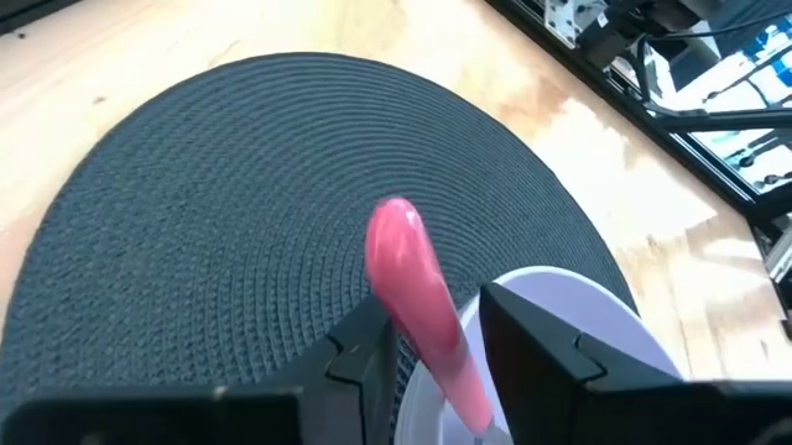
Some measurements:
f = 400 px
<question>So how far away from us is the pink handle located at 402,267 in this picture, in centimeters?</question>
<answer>7cm.</answer>
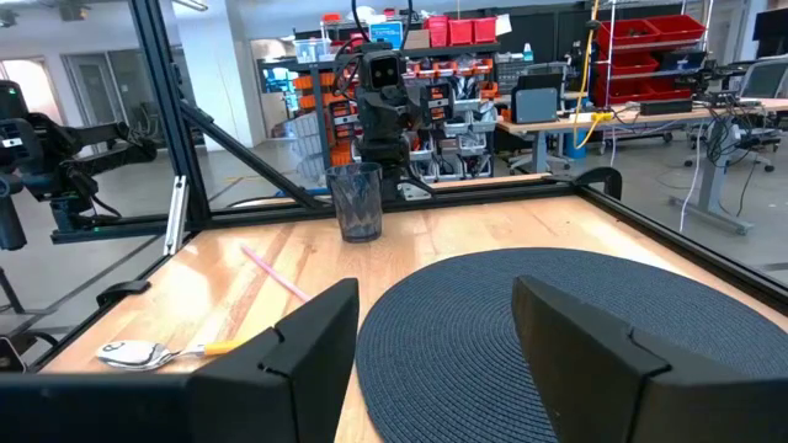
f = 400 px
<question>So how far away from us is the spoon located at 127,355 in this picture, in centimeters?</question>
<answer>37cm.</answer>
